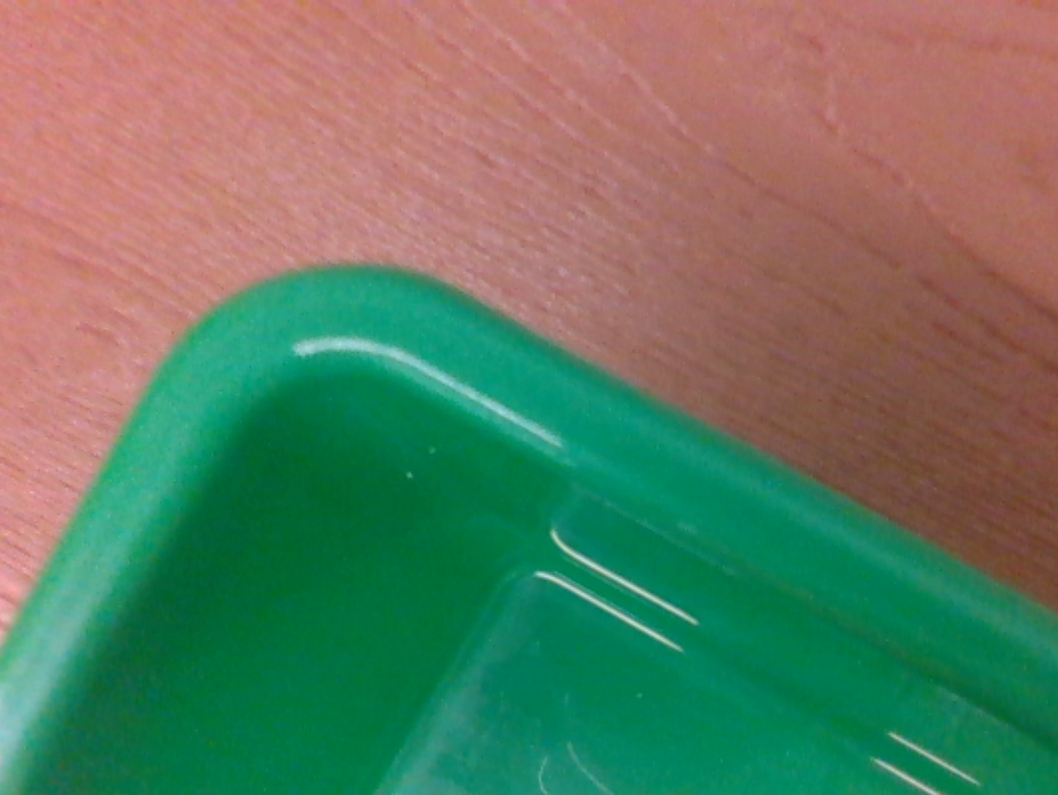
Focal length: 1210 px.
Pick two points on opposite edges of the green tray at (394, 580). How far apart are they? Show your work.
True size ≈ 11.3 cm
Opposite edges: (22, 614), (1049, 614)
Apparent size = 1049 - 22 = 1027 px
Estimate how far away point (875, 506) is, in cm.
25.9
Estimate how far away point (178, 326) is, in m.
0.27
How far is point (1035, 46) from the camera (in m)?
0.26
